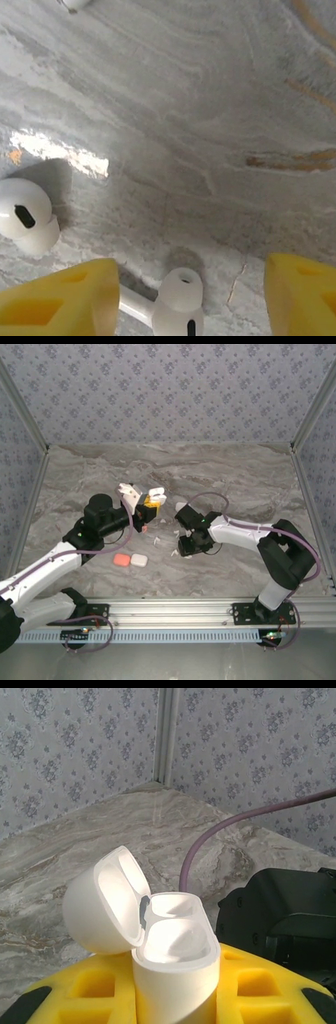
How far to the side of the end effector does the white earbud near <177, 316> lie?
0.4 cm to the left
